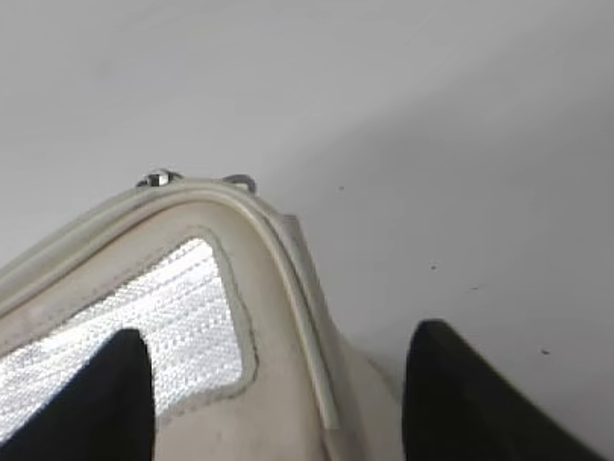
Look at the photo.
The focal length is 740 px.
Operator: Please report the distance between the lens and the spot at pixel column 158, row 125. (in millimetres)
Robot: 345 mm
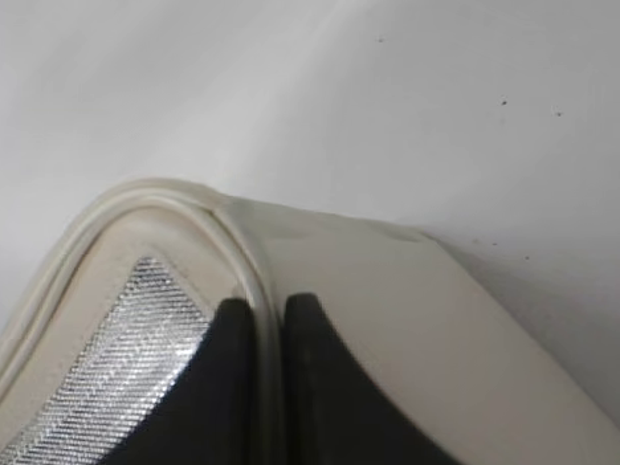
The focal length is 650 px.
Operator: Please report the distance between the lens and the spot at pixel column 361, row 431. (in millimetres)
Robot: 76 mm
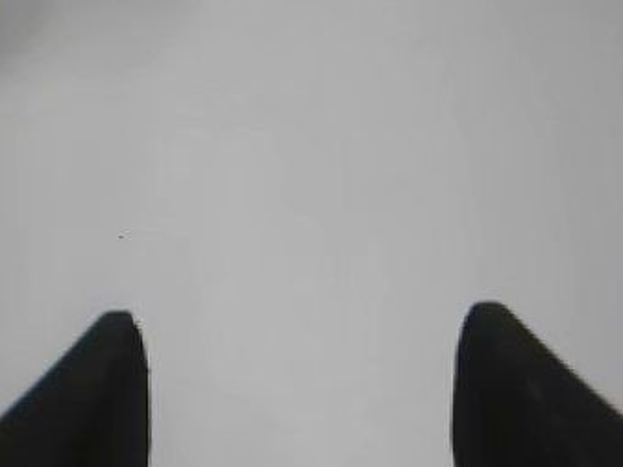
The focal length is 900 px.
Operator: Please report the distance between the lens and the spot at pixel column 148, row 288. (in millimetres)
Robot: 361 mm
